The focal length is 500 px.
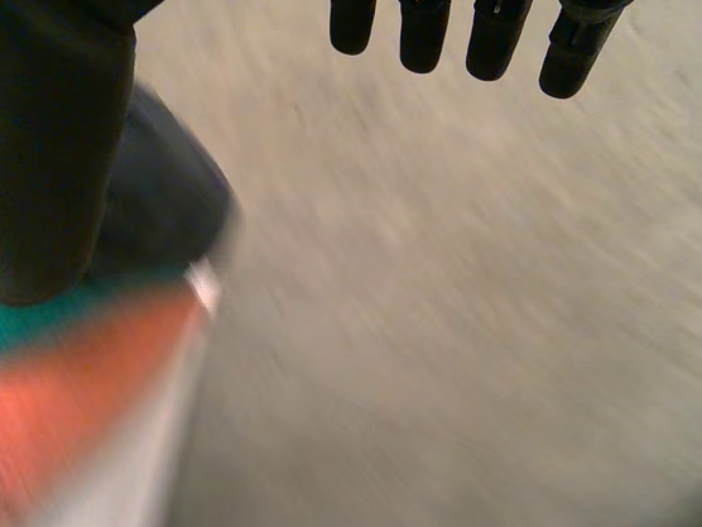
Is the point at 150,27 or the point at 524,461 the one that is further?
the point at 524,461

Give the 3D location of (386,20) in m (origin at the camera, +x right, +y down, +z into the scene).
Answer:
(0.041, -0.279, 0.564)

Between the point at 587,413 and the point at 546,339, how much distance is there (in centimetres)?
16.9

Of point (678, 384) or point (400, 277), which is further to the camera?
point (678, 384)

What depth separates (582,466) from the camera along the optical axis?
0.854 metres

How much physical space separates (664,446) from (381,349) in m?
0.544

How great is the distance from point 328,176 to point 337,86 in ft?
0.351

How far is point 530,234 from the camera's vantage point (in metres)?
0.688

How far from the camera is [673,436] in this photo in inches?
33.96

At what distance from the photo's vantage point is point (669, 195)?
702 mm

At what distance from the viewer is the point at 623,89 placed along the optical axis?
25.12 inches

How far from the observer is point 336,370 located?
2.337ft

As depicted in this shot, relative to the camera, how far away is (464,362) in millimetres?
743

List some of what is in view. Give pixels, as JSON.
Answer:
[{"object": "dark garment", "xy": [163, 209]}]

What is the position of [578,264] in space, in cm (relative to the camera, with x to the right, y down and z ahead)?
(32.3, 0.1, 71.7)

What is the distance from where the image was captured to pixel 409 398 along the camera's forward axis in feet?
2.459

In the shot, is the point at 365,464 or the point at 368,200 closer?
the point at 368,200

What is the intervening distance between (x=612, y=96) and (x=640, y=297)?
0.303m
